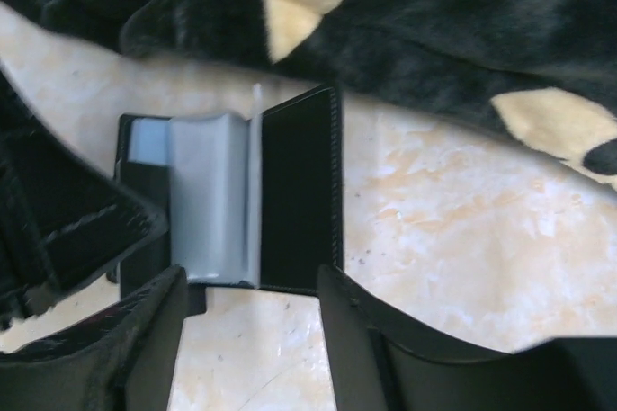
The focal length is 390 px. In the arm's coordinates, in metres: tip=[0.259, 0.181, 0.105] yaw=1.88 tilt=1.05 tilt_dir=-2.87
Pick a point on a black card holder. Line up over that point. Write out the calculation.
Black card holder: pixel (302, 173)
Going straight down, the gripper lands at: (246, 278)
Error right in the picture ≈ 0.027 m
Error up in the picture ≈ 0.053 m
Picture right, in the arm's axes = (cos(yaw), sin(yaw)) = (cos(1.88), sin(1.88)) = (-0.304, 0.953)
Picture up, in the arm's axes = (-sin(yaw), cos(yaw)) = (-0.953, -0.304)
Move = error right × picture right + error up × picture up = 0.027 × (-0.304, 0.953) + 0.053 × (-0.953, -0.304) = (-0.059, 0.010) m
Goal = tip + move = (0.259, 0.181) + (-0.059, 0.010) = (0.200, 0.191) m
Distance to move = √((-0.059)² + 0.010²) = 0.060 m
Lined up before the move (within 0.02 m)? 0.060 ≥ 0.02, so no
